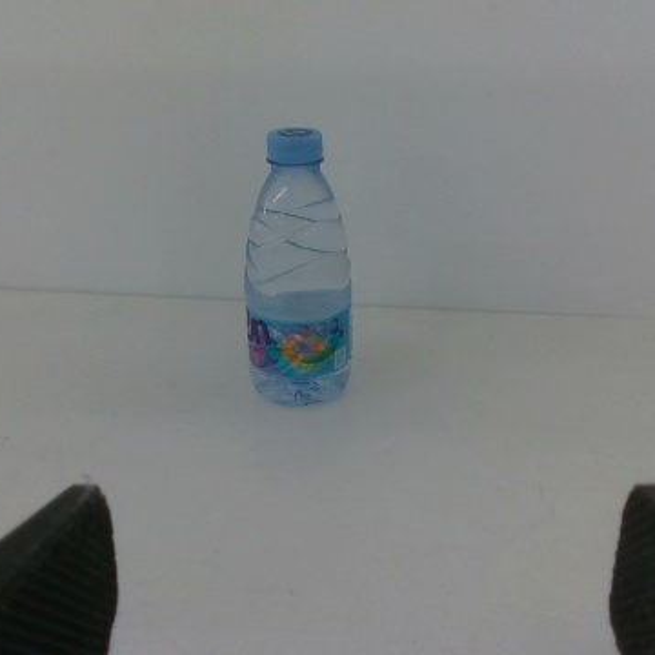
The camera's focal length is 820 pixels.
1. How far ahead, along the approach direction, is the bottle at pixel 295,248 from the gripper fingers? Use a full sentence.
The approach depth from the fingertips to the bottle at pixel 295,248 is about 34.8 centimeters.
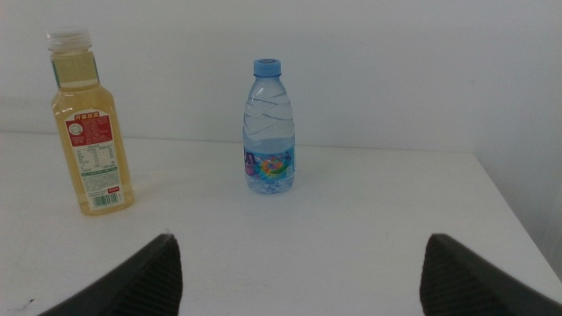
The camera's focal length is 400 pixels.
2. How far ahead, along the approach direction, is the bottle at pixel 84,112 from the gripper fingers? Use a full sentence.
The approach depth from the fingertips to the bottle at pixel 84,112 is about 29.8 centimeters.
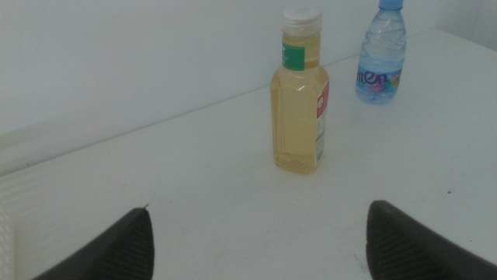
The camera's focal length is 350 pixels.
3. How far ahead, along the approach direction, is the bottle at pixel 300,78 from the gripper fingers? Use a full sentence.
The approach depth from the fingertips to the bottle at pixel 300,78 is about 26.9 centimeters.
